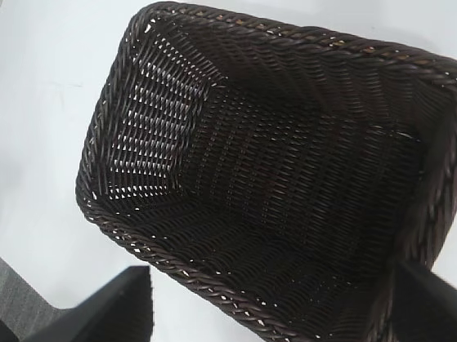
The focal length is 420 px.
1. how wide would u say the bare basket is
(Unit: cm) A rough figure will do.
19
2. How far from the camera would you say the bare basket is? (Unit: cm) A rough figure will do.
37
